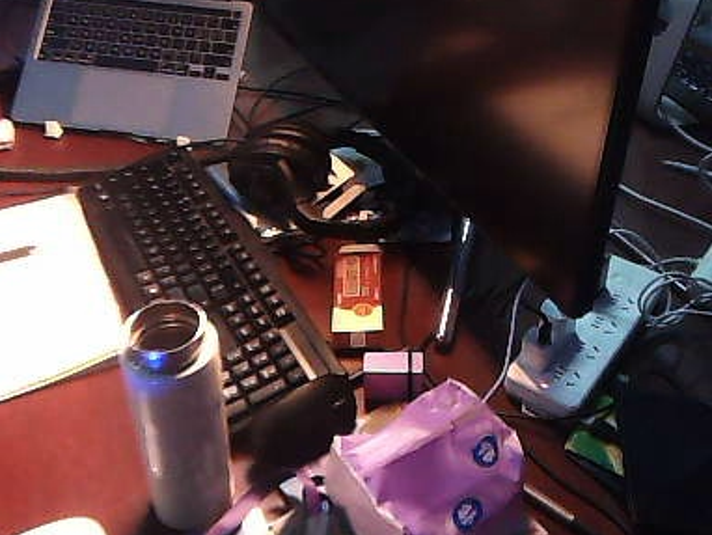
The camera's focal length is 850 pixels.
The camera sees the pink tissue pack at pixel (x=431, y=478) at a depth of 65.6 centimeters.
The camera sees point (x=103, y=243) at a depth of 97.1 centimeters.
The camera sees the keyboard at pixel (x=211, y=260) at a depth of 92.5 centimeters.
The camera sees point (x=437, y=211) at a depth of 101.1 centimeters.
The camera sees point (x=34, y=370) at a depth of 84.0 centimeters.
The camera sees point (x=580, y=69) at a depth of 59.3 centimeters.
